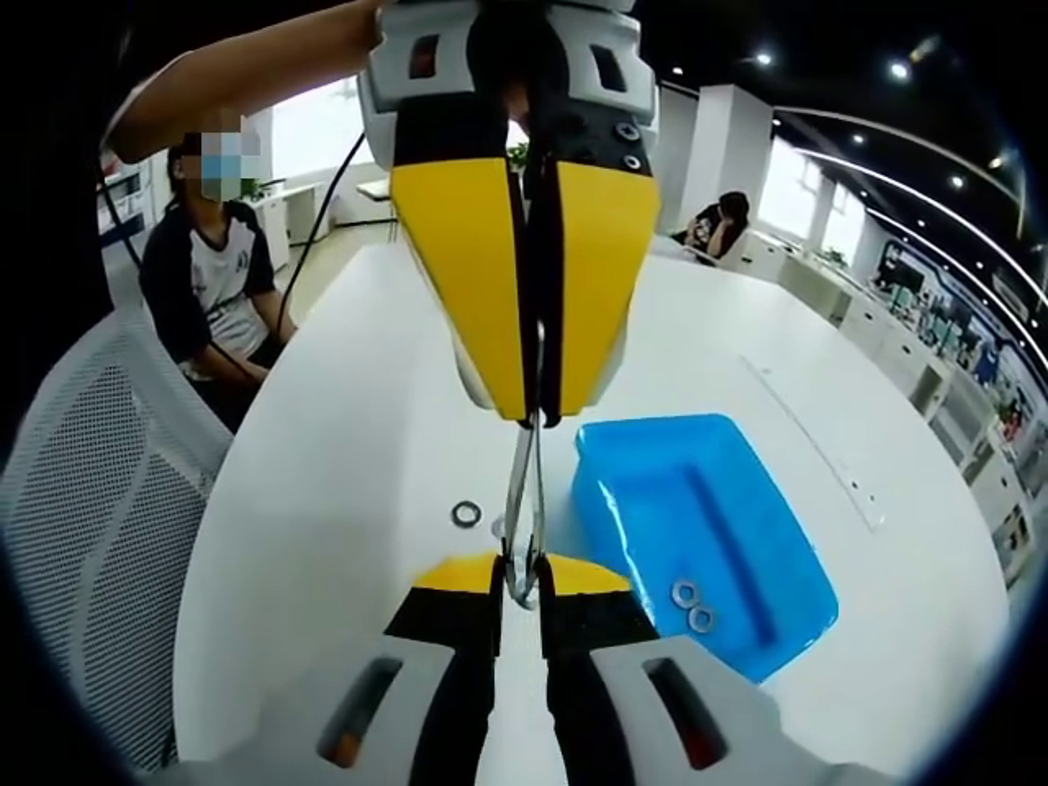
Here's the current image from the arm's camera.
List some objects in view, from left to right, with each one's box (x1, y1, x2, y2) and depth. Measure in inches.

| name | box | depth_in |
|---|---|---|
| white cabinet | [254, 200, 290, 270] | 85.5 |
| metal ring | [450, 499, 483, 529] | 8.0 |
| blue plastic tray | [573, 414, 838, 683] | 8.7 |
| metal ring | [671, 580, 699, 611] | 6.6 |
| metal ring | [688, 604, 716, 634] | 6.0 |
| white cabinet | [724, 233, 786, 282] | 98.0 |

